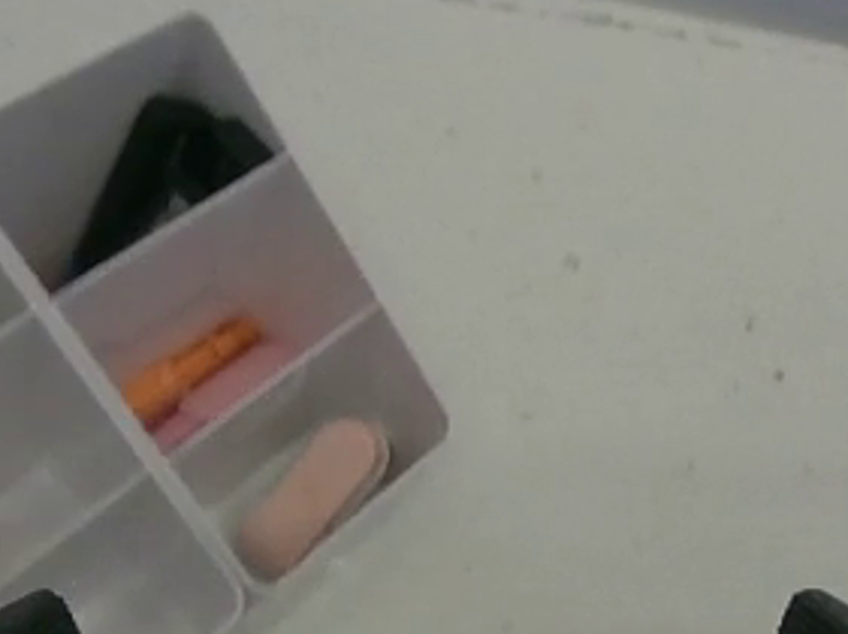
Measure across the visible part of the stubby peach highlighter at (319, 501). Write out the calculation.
Actual size ≈ 2.6 cm
Edge pixels: (288, 469), (341, 523)
Size in the image = √((341 - 288)² + (523 - 469)²) = 76 px
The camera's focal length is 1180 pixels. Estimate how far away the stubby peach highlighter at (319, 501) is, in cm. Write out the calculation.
Distance = focal length × actual size / size in the image = 1180 × 2.6 / 76 = 40.4 cm
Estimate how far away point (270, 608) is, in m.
0.43
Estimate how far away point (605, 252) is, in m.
0.54
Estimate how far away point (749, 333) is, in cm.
54.6
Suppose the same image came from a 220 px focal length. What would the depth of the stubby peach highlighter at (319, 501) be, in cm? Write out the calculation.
Distance = focal length × actual size / size in the image = 220 × 2.6 / 76 = 7.5 cm
